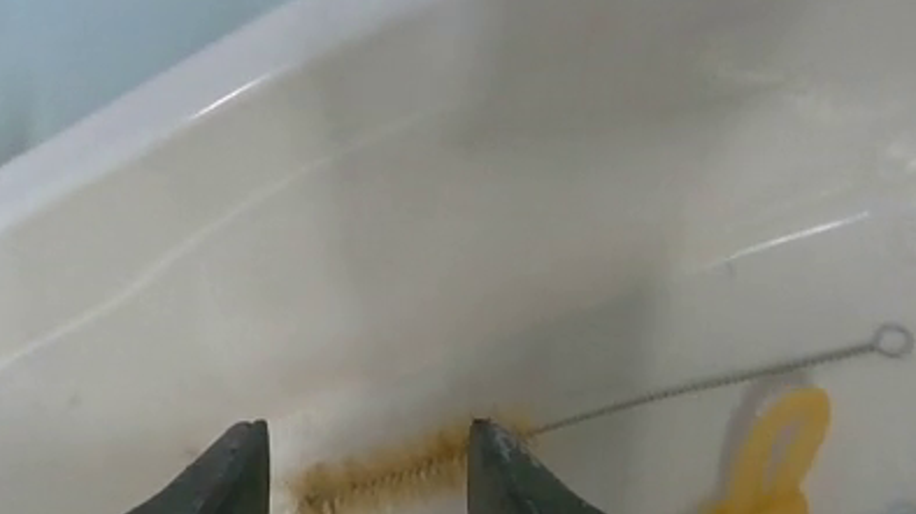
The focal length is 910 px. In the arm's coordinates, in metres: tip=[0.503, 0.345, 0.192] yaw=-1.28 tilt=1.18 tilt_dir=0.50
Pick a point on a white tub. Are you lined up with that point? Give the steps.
White tub: at (738, 89)
Going straight down, the gripper lands at: (612, 499)
Offset right in the image ≈ 0.058 m
Offset up in the image ≈ 0.083 m
Image right, in the arm's axes = (cos(yaw), sin(yaw)) = (cos(-1.28), sin(-1.28)) = (0.287, -0.958)
Image up, in the arm's axes = (-sin(yaw), cos(yaw)) = (0.958, 0.287)
Move = offset right * image right + offset up * image up = 0.058 * (0.287, -0.958) + 0.083 * (0.958, 0.287) = (0.096, -0.032) m
New position = tip + move = (0.503, 0.345) + (0.096, -0.032) = (0.599, 0.313) m
Distance to move = sqrt(0.096^2 + (-0.032)^2) = 0.101 m
Lined up (within 0.02 m)? 0.101 >= 0.02, so no
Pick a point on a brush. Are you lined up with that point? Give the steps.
Brush: at (333, 494)
Going straight down, the gripper lands at: (612, 499)
Offset right in the image ≈ -0.100 m
Offset up in the image ≈ 0.006 m
Image right, in the arm's axes = (cos(yaw), sin(yaw)) = (cos(-1.28), sin(-1.28)) = (0.287, -0.958)
Image up, in the arm's axes = (-sin(yaw), cos(yaw)) = (0.958, 0.287)
Move = offset right * image right + offset up * image up = -0.100 * (0.287, -0.958) + 0.006 * (0.958, 0.287) = (-0.023, 0.098) m
New position = tip + move = (0.503, 0.345) + (-0.023, 0.098) = (0.480, 0.443) m
Distance to move = sqrt((-0.023)^2 + 0.098^2) = 0.101 m
Lined up (within 0.02 m)? 0.101 >= 0.02, so no
